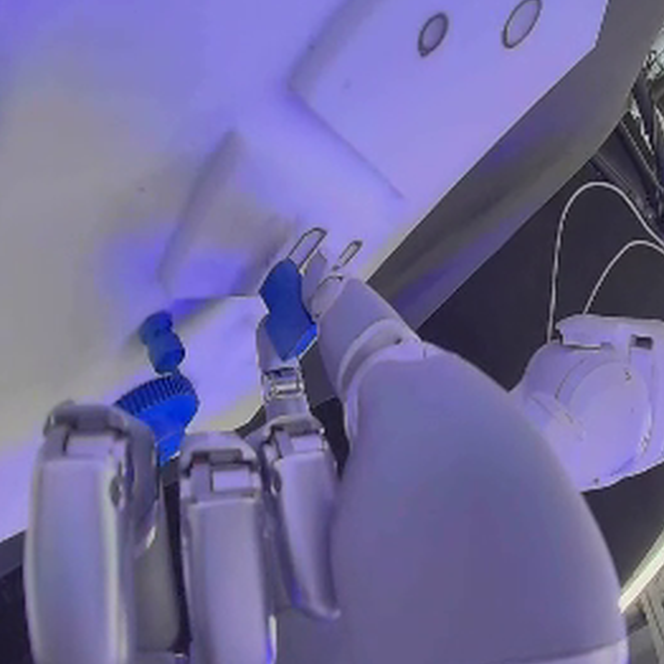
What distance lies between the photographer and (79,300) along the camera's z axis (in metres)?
0.091

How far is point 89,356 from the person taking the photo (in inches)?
4.36

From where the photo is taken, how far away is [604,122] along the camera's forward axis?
32.3 centimetres

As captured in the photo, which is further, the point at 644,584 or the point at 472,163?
the point at 644,584

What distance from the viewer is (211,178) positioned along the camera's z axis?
0.097 metres

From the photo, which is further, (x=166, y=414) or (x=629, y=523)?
(x=629, y=523)

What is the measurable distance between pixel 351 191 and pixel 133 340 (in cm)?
10.2

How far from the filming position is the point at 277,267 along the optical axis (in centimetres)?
14.3

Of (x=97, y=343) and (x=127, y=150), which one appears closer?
(x=127, y=150)

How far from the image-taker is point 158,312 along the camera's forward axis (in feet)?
0.412

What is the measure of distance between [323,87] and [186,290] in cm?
7.2

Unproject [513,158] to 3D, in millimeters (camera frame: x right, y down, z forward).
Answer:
(138, -114, 237)

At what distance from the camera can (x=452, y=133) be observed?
15.4 cm

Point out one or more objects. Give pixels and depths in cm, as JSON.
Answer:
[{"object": "gear", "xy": [155, 409], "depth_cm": 15.3}, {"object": "peg", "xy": [163, 343], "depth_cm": 12.5}]

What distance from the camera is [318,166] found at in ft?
0.399

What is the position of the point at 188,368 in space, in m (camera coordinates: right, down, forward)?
(-0.076, 0.014, 0.173)

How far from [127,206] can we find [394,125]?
9.5cm

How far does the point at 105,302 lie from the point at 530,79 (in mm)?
212
